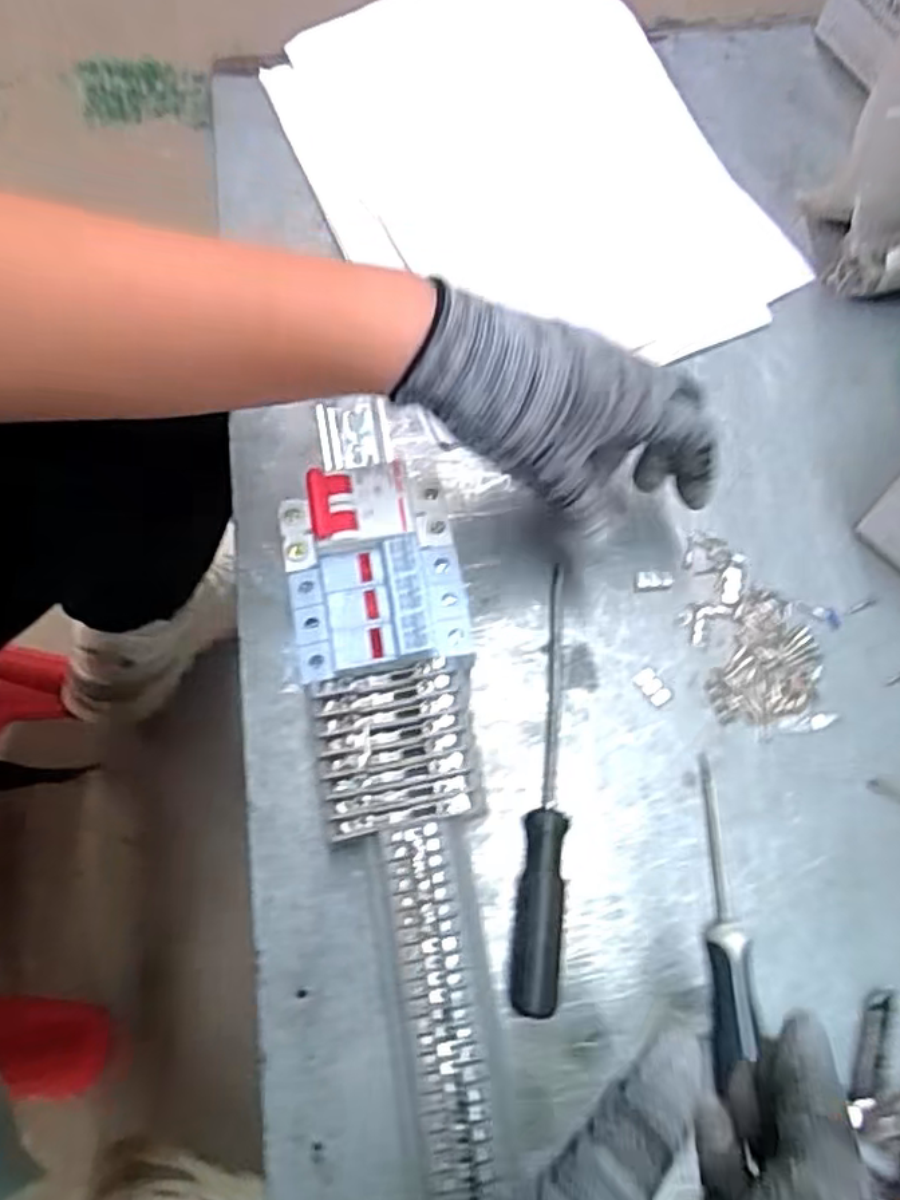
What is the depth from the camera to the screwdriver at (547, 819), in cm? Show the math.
Opposite edges: (561, 559), (530, 1021)
Physical size across the line of sight ≈ 21.5 cm
Apparent size = √((561 - 530)² + (1021 - 559)²) = 463 px
Focal length ≈ 820 px
Distance = focal length · physical size / apparent size = 820 · 21.5 / 463 = 38.1 cm
